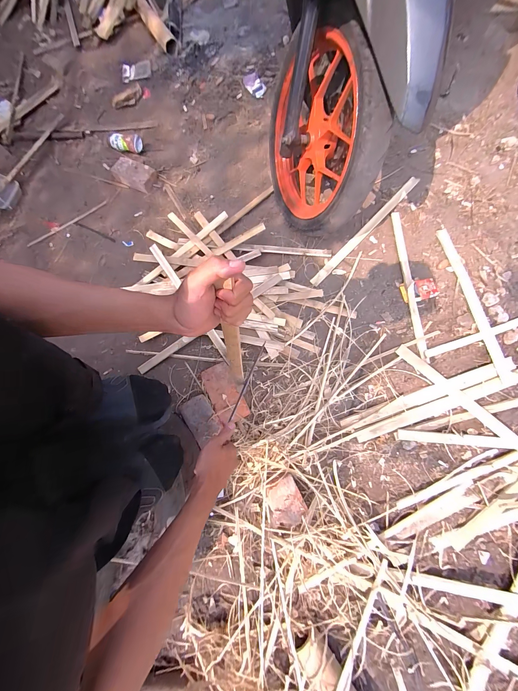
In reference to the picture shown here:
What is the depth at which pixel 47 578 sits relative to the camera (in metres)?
0.20

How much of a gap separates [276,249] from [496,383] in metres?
0.78

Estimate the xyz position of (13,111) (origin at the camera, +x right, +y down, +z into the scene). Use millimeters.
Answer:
(-1086, -1032, 1123)

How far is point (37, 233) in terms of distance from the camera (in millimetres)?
994

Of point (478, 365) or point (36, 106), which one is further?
point (36, 106)

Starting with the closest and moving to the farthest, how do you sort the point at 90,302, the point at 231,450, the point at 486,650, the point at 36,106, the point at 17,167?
the point at 90,302, the point at 231,450, the point at 486,650, the point at 17,167, the point at 36,106

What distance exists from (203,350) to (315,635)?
765 mm

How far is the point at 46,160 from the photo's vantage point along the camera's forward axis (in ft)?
3.52

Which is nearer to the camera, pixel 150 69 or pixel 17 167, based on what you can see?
pixel 17 167

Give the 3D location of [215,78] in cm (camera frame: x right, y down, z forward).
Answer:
(-17.9, -110.7, 105.6)

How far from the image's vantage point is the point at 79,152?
1078 mm

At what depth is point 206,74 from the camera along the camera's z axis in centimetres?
106.1

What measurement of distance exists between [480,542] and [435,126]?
1384mm

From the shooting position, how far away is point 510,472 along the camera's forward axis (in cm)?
68.4

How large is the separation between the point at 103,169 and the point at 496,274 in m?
1.50

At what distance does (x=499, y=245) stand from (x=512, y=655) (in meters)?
1.13

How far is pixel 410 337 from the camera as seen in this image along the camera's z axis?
79.1 centimetres

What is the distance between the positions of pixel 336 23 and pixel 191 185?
60.1cm

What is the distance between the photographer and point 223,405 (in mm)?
733

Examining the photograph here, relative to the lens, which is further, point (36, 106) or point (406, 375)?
point (36, 106)

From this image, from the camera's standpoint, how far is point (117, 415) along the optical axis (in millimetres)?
459

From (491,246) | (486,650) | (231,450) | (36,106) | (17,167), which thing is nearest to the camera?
(231,450)

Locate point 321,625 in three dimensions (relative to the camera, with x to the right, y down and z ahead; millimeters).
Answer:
(148, 669, 607)
